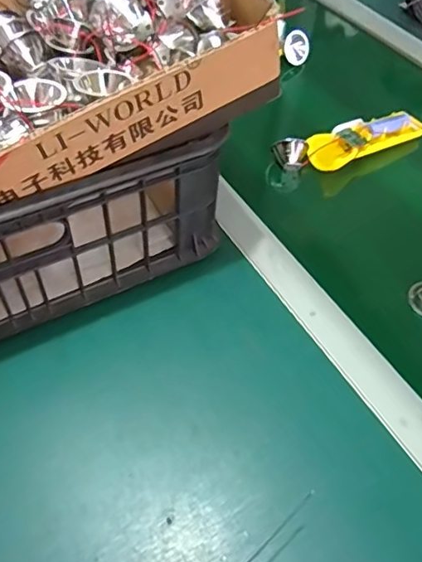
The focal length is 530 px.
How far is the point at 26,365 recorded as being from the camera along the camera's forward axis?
0.441 metres

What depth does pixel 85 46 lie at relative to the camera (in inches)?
17.71

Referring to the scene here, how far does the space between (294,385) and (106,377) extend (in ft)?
0.519

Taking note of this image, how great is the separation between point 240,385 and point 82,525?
0.160 metres

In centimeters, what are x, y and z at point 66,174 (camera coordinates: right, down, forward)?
(-10.4, -7.7, 37.7)

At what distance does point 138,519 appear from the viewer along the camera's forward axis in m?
0.371

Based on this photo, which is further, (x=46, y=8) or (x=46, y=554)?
(x=46, y=8)

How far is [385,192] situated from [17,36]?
0.709 meters

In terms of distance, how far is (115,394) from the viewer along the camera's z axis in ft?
1.434

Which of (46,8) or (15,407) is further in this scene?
(46,8)

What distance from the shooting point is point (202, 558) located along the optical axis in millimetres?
354

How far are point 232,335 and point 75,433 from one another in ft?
0.515

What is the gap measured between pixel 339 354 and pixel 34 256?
26.7 cm

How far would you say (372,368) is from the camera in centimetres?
45.1

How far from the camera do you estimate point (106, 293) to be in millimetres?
477

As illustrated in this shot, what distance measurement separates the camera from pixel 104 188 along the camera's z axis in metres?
0.391

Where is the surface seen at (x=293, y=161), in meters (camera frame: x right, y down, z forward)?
(0.094, -0.137, 0.605)

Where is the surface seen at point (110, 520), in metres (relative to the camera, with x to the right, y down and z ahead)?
(-0.072, 0.170, 0.373)

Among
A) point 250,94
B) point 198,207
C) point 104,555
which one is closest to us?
point 104,555

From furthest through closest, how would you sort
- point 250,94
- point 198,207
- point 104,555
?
point 198,207 → point 250,94 → point 104,555

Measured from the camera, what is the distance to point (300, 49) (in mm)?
758

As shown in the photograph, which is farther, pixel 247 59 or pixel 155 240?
pixel 155 240

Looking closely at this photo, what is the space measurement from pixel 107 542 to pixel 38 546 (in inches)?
1.90
